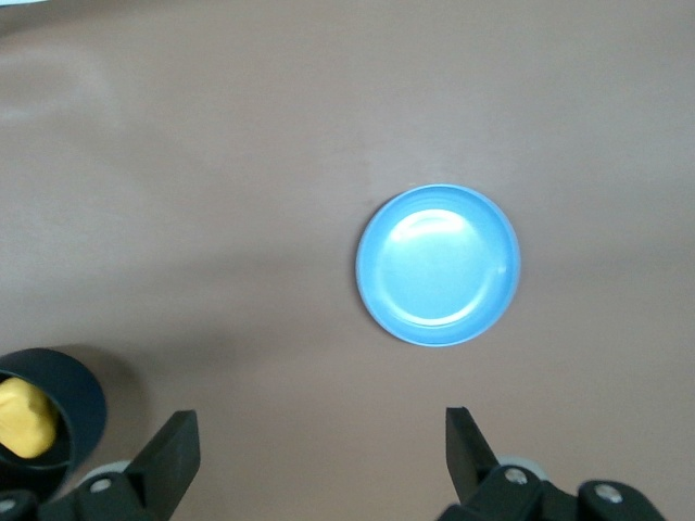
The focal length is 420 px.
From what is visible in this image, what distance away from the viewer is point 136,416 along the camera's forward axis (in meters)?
0.52

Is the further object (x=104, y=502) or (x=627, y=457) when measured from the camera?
(x=627, y=457)

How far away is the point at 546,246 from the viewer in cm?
53.5

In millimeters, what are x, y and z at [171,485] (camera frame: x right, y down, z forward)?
(-54, 67, 125)

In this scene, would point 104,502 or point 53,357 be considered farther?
point 53,357

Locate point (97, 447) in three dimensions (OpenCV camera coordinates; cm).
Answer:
(-31.7, 23.2, 52.1)

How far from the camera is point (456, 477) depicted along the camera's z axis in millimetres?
133

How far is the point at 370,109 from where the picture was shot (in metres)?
0.50

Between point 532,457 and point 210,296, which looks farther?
point 532,457

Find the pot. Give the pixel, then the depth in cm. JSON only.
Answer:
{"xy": [76, 408], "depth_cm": 44.6}

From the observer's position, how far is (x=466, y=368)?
543mm

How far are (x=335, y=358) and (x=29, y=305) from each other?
37.2 cm

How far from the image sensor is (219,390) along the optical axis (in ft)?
1.72

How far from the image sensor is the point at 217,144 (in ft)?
1.63

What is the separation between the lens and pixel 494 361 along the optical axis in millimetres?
545

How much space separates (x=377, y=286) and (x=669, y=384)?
427 millimetres

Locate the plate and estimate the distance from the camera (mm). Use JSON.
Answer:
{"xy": [440, 264], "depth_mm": 522}

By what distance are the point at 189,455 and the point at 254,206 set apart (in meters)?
0.39

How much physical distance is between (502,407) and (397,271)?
232 mm
